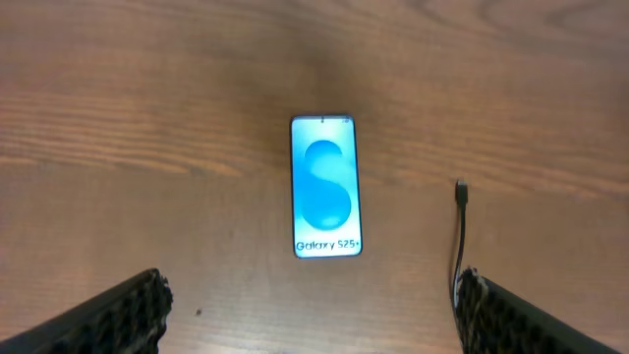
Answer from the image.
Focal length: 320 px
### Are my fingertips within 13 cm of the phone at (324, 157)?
No

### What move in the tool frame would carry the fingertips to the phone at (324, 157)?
0.9 cm right, 6.7 cm down, 26.3 cm forward

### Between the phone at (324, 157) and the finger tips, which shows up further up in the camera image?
The phone at (324, 157)

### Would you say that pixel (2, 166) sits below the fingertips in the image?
No

